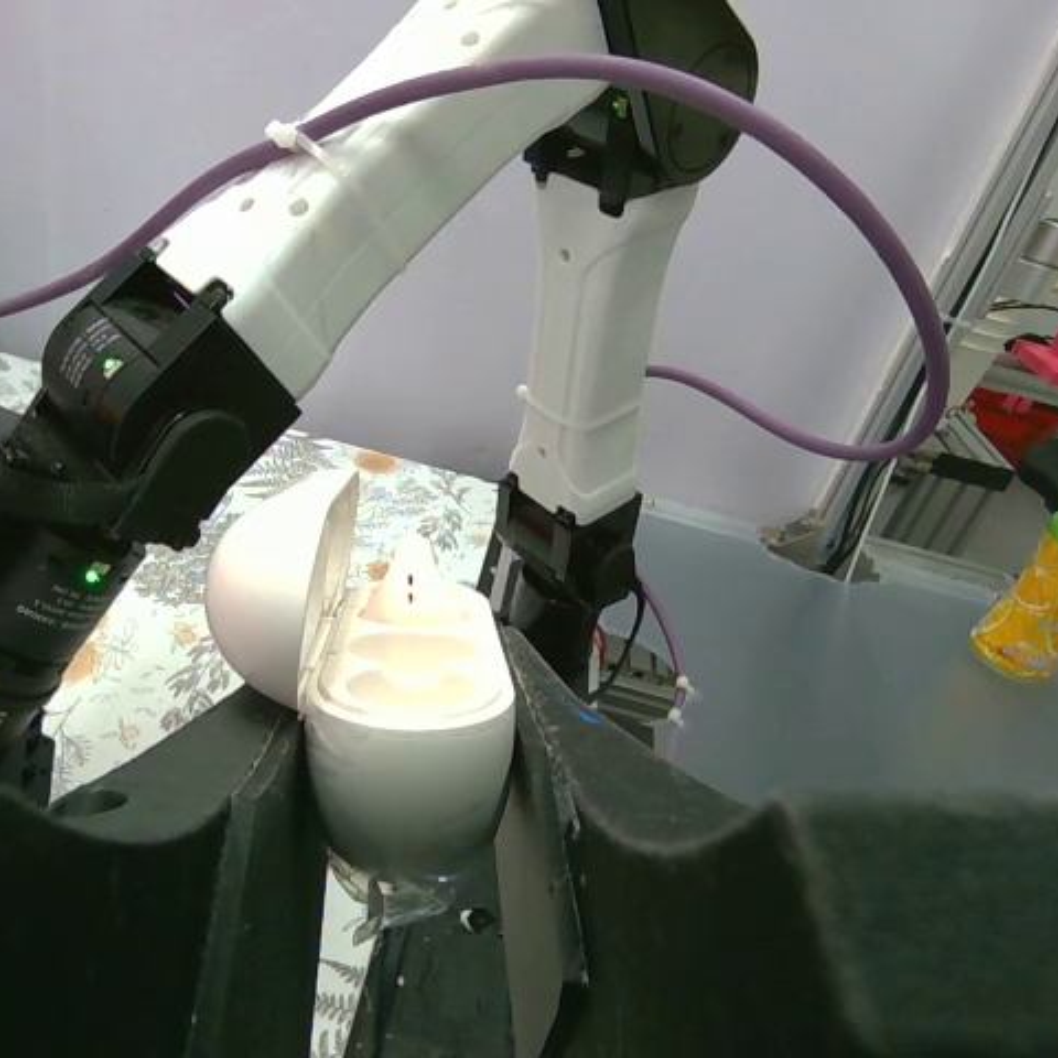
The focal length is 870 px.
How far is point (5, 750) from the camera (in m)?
0.328
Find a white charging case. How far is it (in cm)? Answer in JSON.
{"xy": [402, 693], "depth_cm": 9.7}
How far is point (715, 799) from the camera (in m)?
0.076
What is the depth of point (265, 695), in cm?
10.7
